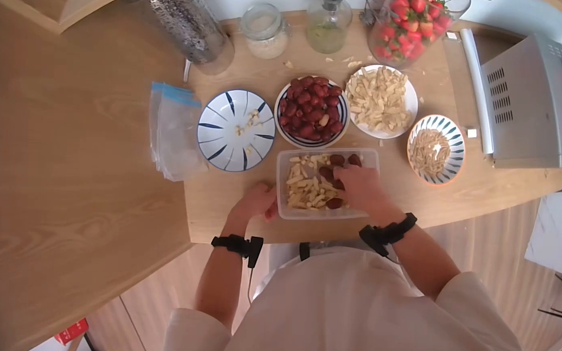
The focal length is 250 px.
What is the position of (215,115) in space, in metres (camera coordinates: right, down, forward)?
(-0.168, -0.147, 0.595)

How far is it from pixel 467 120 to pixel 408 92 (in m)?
0.213

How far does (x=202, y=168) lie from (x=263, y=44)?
0.348 m

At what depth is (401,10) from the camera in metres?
0.350

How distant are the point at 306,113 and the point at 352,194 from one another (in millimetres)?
212

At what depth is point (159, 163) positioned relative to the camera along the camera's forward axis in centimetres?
49.2

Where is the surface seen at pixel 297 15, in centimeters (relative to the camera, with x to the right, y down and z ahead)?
(3.2, -40.3, 53.1)

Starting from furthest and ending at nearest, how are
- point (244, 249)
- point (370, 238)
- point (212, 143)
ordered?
point (212, 143), point (244, 249), point (370, 238)

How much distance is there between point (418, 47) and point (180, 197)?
701 millimetres

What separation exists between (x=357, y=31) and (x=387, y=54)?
0.109m

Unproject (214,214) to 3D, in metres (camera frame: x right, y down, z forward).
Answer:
(-0.178, 0.106, 0.640)

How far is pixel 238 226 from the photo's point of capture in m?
0.517

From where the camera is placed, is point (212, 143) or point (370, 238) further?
point (212, 143)

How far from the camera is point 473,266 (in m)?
1.312

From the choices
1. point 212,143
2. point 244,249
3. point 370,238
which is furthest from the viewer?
point 212,143

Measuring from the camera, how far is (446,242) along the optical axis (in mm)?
1365

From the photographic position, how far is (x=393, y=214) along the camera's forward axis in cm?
41.1

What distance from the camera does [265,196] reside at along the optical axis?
0.567 metres

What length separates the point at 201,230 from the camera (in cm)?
65.5

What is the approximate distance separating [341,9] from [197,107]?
17.23 inches

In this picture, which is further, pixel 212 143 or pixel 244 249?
pixel 212 143

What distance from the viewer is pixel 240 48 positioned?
1.987 ft
